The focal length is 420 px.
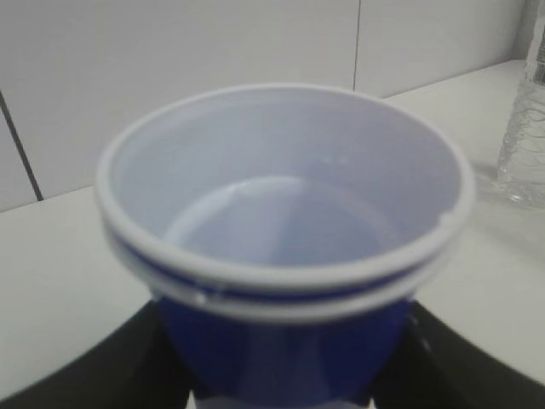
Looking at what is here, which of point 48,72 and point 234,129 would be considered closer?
point 234,129

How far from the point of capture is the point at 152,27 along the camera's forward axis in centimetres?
39.1

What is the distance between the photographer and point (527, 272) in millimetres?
310

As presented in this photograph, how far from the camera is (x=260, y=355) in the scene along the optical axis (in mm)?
72

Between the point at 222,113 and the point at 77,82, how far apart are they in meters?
0.322

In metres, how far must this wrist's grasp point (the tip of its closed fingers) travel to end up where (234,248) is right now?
0.020

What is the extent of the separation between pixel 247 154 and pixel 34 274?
28.0cm

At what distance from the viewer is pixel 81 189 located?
16.65 inches

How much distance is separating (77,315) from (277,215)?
226 millimetres

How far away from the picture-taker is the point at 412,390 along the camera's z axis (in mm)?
79

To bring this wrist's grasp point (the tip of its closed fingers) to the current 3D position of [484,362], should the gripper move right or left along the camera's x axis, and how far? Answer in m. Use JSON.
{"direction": "right", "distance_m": 0.035}

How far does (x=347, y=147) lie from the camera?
4.47 inches

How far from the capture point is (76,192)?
420 millimetres

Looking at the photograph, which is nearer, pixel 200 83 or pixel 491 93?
pixel 200 83

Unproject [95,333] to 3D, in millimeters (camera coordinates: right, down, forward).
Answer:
(-115, 93, 274)

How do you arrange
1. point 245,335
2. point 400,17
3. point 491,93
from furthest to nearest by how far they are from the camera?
1. point 491,93
2. point 400,17
3. point 245,335

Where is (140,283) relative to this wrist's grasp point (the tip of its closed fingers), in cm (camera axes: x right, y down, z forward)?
(-10.0, 3.7, 19.1)

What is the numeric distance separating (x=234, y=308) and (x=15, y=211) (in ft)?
1.314

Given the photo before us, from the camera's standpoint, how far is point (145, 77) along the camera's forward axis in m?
0.409

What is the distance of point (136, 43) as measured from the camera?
1.281 feet

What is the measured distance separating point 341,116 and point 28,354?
0.846 ft

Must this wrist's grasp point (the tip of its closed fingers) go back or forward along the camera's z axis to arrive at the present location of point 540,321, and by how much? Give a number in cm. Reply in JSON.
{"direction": "forward", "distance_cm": 15.2}

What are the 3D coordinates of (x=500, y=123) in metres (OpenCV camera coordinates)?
(0.283, -0.084, 0.526)

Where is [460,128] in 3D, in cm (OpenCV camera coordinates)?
(23.0, -7.6, 51.7)

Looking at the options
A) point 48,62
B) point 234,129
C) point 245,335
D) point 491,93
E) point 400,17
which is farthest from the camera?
point 491,93

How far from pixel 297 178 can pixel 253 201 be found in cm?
1.4

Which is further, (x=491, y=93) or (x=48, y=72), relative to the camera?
(x=491, y=93)
